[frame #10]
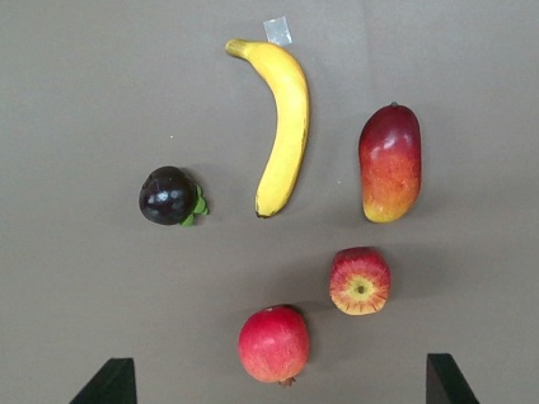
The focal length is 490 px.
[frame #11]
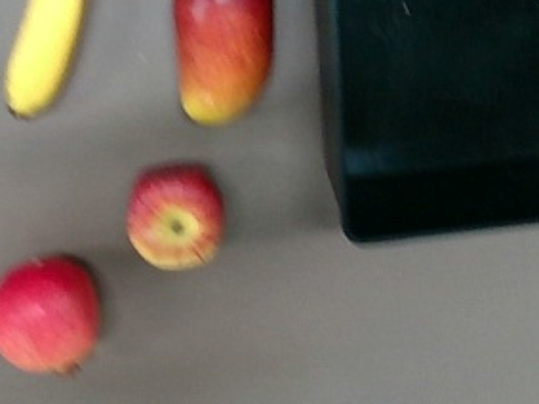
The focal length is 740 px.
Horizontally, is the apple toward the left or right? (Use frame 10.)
right
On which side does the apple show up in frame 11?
left
